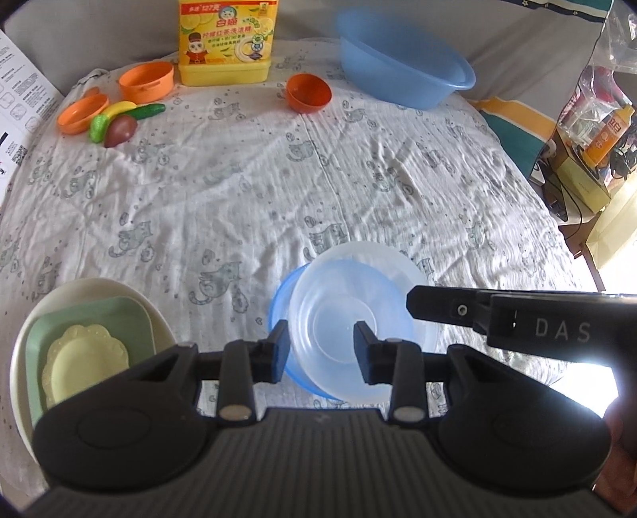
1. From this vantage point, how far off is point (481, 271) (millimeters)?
299 mm
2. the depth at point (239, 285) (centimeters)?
24.1 cm
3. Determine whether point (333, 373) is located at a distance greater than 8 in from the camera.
No
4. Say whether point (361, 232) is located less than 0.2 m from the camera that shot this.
No
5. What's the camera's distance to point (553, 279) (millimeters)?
324 mm
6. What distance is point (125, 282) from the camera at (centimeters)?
21.8 cm
